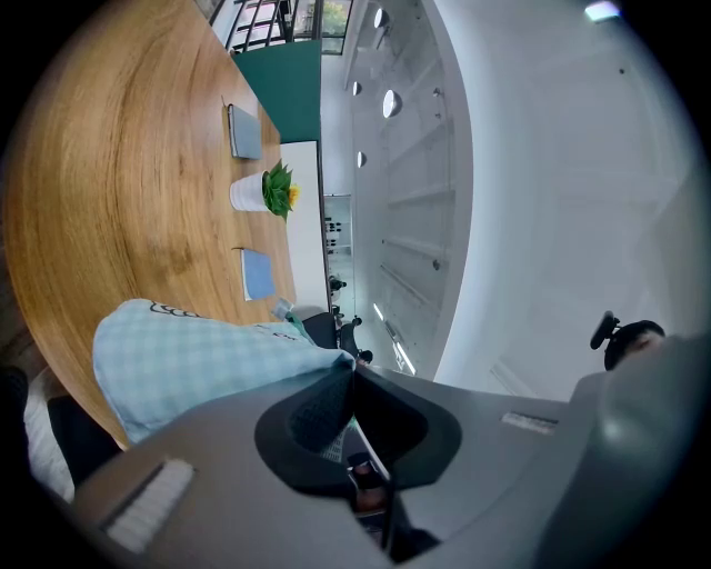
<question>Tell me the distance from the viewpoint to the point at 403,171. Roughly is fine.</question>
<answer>400 cm</answer>
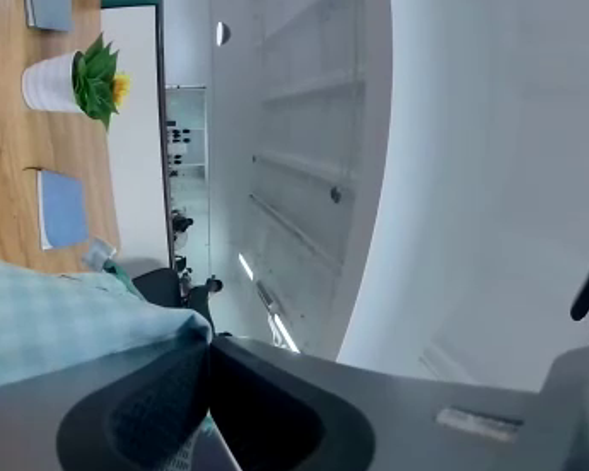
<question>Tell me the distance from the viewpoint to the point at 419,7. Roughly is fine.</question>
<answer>120 cm</answer>
